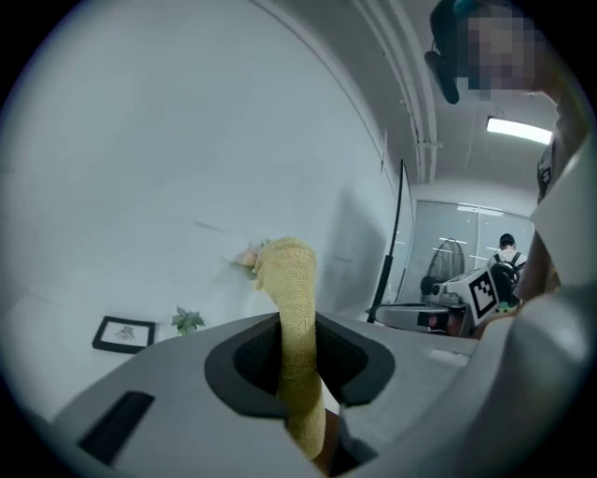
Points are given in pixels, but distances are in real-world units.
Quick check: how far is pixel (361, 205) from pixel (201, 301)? 111.2 cm
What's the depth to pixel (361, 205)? 101.3 cm
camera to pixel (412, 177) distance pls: 216.9 cm
